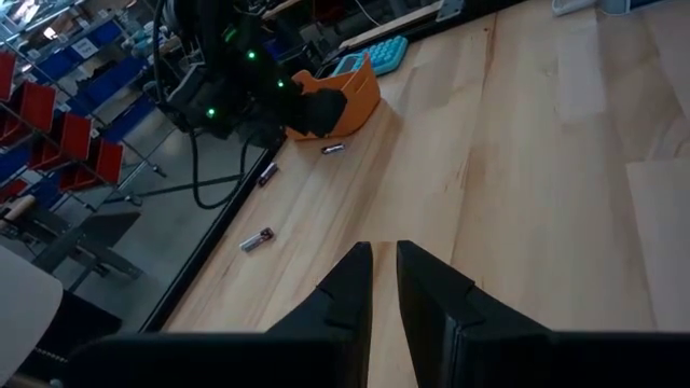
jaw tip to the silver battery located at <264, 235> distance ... 405mm
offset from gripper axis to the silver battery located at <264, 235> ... left by 128mm, then down by 164mm
